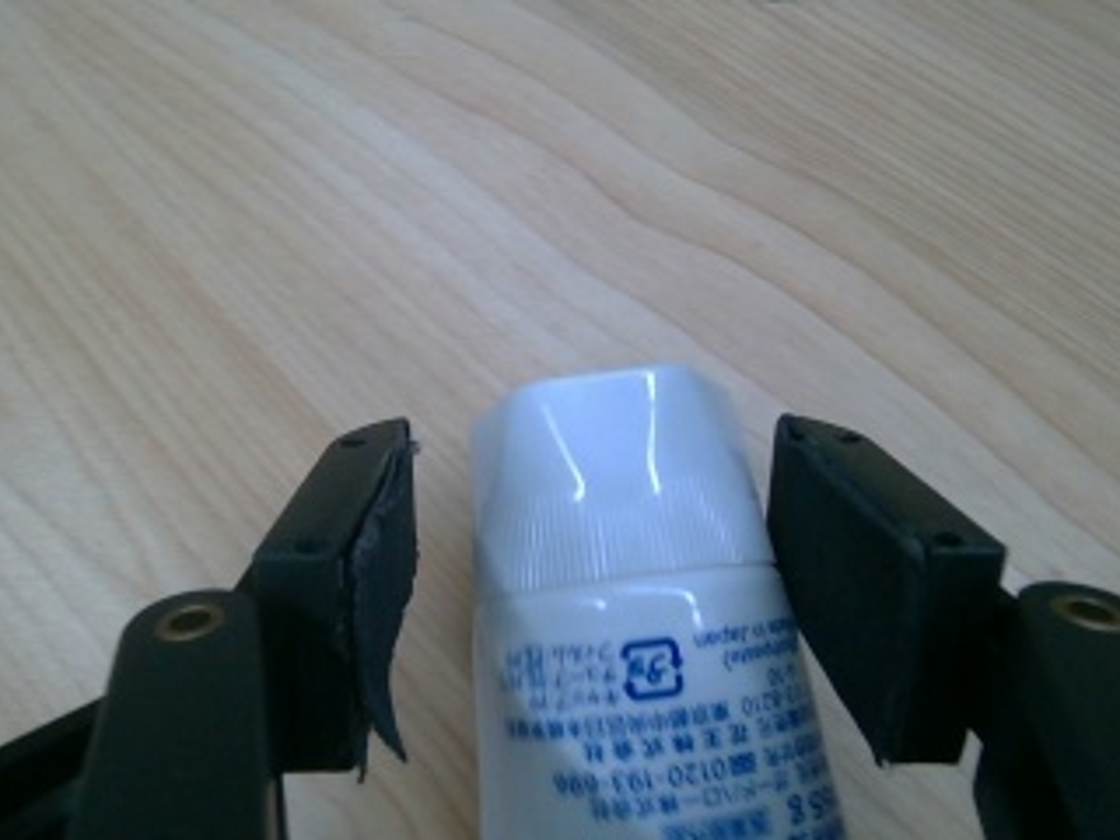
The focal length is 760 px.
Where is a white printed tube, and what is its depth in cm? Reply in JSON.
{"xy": [642, 691], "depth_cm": 7.4}
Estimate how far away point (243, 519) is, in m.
0.125
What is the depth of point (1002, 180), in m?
0.154
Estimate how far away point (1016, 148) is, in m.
0.157
